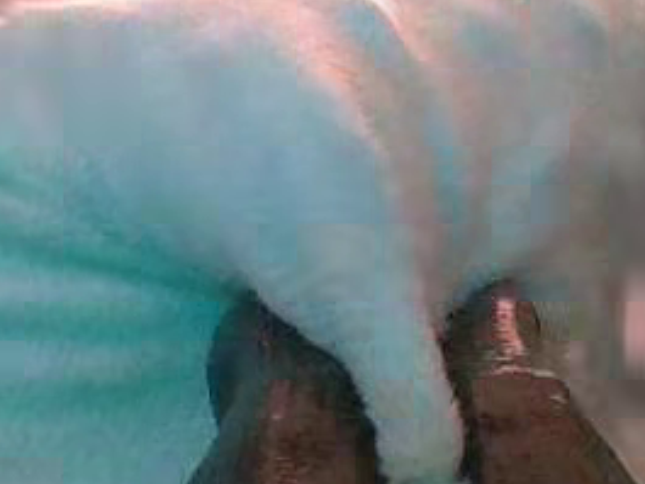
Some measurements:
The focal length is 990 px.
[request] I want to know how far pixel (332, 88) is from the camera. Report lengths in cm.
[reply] roughly 9.4 cm
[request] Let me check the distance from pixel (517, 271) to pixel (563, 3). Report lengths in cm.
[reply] roughly 4.6 cm
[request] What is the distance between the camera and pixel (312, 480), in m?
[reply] roughly 0.065 m
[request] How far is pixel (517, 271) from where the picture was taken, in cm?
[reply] roughly 9.1 cm
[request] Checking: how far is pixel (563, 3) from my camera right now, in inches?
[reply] roughly 4.8 in
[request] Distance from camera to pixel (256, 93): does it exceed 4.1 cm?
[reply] yes
